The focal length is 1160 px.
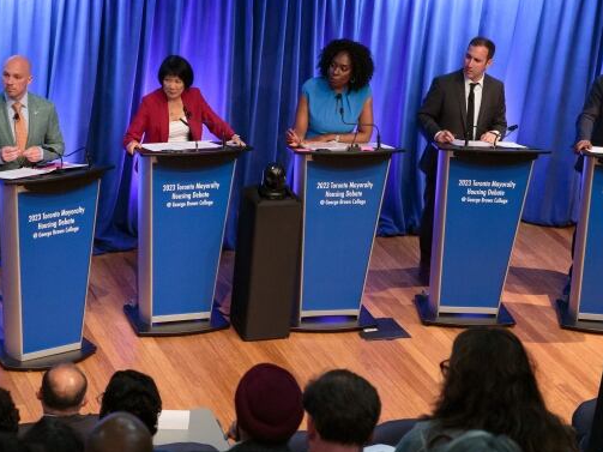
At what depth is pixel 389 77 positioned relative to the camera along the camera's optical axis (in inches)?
319

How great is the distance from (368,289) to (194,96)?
1690 millimetres

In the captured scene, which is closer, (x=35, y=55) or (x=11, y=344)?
(x=11, y=344)

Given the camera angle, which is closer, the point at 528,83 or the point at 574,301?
the point at 574,301

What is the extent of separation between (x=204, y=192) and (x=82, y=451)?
3090 millimetres

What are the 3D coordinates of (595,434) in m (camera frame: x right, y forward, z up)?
(1.25, 4.98, -0.89)

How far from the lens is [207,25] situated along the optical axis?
747 cm

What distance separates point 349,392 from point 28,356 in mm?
3101

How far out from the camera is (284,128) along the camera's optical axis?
25.9 feet

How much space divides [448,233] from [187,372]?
1705 mm

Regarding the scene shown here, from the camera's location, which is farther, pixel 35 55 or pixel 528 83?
pixel 528 83

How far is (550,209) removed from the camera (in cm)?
884

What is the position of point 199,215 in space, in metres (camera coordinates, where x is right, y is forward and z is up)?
(-0.54, 6.17, 0.06)

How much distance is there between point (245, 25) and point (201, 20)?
0.28m

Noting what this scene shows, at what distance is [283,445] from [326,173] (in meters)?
3.14

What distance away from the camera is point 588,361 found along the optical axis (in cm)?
649

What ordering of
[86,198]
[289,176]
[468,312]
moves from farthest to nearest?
[289,176] → [468,312] → [86,198]

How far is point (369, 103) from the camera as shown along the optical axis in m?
6.79

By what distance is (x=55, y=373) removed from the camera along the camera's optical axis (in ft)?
12.5

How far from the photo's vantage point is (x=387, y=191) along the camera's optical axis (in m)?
8.49

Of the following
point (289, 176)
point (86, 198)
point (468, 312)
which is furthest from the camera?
point (289, 176)

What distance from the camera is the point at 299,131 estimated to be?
21.9ft

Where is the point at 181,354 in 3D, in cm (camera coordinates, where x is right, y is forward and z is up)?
(-64, 618, -69)
